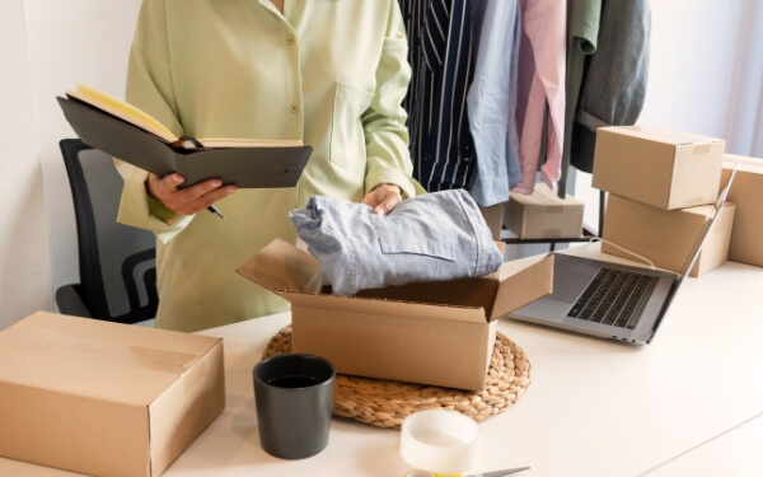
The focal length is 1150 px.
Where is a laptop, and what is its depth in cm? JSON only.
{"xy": [613, 294], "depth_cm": 172.0}
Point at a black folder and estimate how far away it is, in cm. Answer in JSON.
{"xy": [185, 158], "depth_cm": 132.2}
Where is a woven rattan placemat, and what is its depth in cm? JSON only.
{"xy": [425, 397], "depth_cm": 133.2}
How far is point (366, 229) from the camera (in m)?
1.338
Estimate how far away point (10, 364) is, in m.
1.235
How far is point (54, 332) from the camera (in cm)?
131.1
